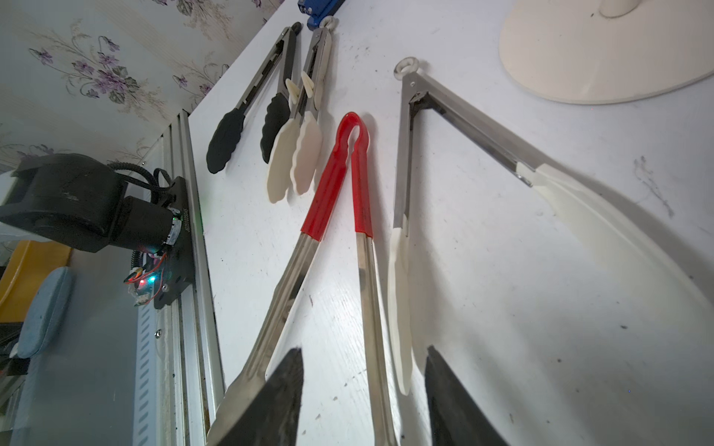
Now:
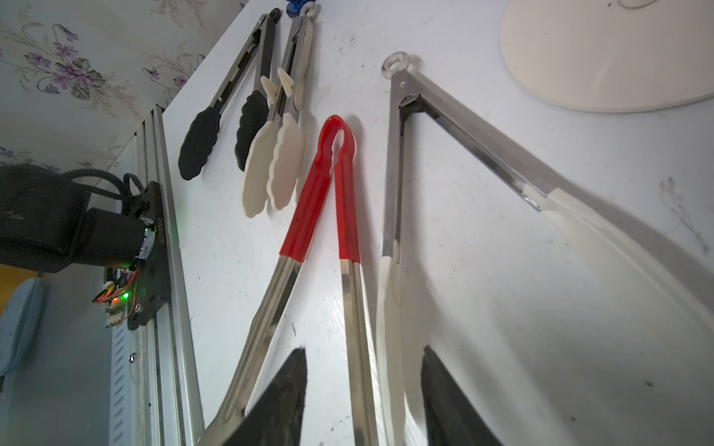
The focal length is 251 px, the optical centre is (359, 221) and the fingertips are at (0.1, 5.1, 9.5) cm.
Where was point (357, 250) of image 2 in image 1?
[370, 227]
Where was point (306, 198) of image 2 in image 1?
[325, 183]
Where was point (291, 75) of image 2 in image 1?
[312, 79]
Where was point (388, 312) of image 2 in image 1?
[398, 275]
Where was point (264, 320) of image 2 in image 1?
[285, 290]
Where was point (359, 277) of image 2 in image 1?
[371, 249]
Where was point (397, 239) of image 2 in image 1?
[406, 215]
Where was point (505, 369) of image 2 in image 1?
[505, 340]
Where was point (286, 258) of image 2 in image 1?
[306, 236]
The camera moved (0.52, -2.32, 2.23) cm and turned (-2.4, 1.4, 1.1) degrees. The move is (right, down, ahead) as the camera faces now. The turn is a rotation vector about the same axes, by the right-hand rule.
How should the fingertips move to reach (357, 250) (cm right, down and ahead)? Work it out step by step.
In image 1: (370, 227)
Lens distortion: small
Without the rotation = (370, 227) rotated by (2.4, -1.4, -1.1) degrees = (364, 216)
Shift in y = 216 - 250 = -34 px
Pixels from centre = 216 - 221 = -5 px
Depth = (focal length * move down - pixels from centre * move ahead) / shift = (251 * (-2.32) - (-5) * 2.23) / (-34) = (-582.32 - (-11.15)) / (-34) = -571.17 / (-34) = 16.8 cm
Right of the camera = (x - centre x) * depth / focal length = (357 - 359) * 16.8 / 251 = -0.1 cm
Down from the camera = (y - centre y) * depth / focal length = (250 - 221) * 16.8 / 251 = 1.9 cm
From the fingertips = (right, down, depth) - fingertips = (-0.1, 1.9, 16.8) - (0.1, 5.1, 9.5) = (-0.2, -3.2, 7.3) cm
Would closing now pinch that exact spot? no
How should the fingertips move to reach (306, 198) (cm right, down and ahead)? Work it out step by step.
In image 1: (325, 183)
Lens distortion: small
Without the rotation = (325, 183) rotated by (2.4, -1.4, -1.1) degrees = (318, 173)
Shift in y = 173 - 198 = -25 px
Pixels from centre = 173 - 221 = -48 px
Depth = (focal length * move down - pixels from centre * move ahead) / shift = (251 * (-2.32) - (-48) * 2.23) / (-25) = (-582.32 - (-107.04)) / (-25) = -475.28 / (-25) = 19.0 cm
Right of the camera = (x - centre x) * depth / focal length = (306 - 359) * 19.0 / 251 = -4.0 cm
Down from the camera = (y - centre y) * depth / focal length = (198 - 221) * 19.0 / 251 = -1.7 cm
From the fingertips = (right, down, depth) - fingertips = (-4.0, -1.7, 19.0) - (0.1, 5.1, 9.5) = (-4.1, -6.8, 9.5) cm
Would closing now pinch that exact spot? no
